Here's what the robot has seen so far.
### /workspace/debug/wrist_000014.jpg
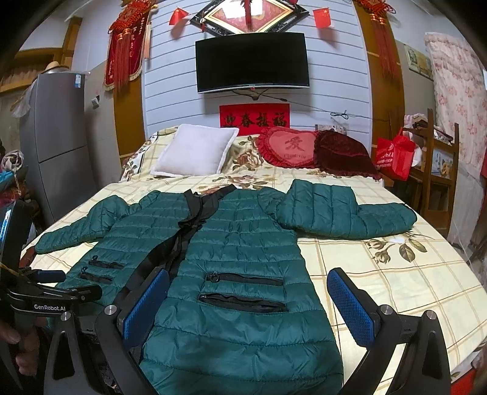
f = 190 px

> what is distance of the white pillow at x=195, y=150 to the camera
About 944 mm.
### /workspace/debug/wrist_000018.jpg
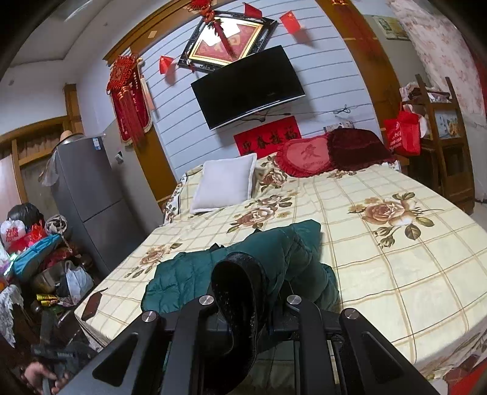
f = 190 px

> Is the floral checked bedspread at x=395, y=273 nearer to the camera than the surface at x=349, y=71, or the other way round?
The floral checked bedspread at x=395, y=273 sits closer.
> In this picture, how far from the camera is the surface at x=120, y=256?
Somewhere near 1379 mm.
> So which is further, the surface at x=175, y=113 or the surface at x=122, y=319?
The surface at x=175, y=113 sits farther back.
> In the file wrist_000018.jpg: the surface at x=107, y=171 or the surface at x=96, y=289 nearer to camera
I'd say the surface at x=96, y=289.
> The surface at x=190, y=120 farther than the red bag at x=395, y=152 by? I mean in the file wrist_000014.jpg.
Just about 362 mm.
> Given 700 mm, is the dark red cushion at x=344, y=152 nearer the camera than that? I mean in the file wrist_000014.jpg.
no
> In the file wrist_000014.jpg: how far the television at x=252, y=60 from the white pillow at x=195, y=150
Roughly 706 mm in a straight line.
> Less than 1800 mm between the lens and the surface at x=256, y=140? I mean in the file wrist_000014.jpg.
yes
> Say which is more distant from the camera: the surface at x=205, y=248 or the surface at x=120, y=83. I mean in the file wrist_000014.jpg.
the surface at x=120, y=83
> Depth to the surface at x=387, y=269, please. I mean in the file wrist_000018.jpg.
269 mm from the camera.
